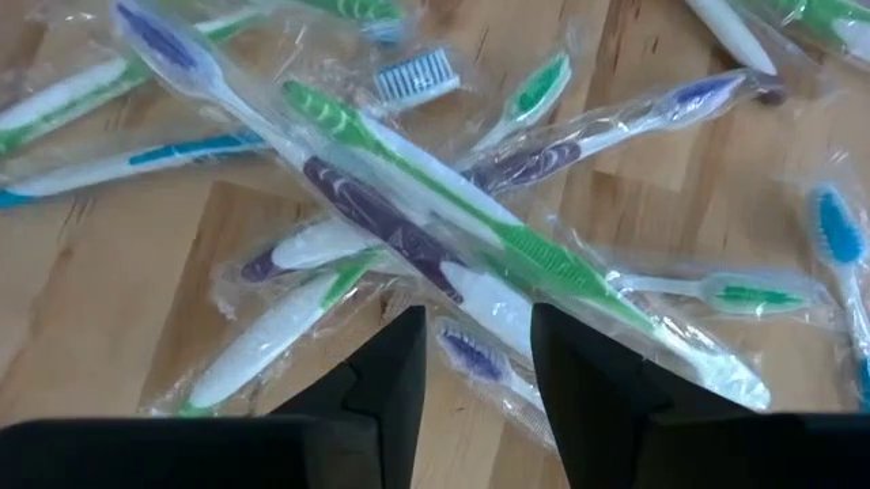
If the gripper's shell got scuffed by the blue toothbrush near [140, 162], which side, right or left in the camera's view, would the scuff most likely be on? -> left
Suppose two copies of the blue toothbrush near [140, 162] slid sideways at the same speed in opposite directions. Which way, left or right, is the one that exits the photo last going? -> right
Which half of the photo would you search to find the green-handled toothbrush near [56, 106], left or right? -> left
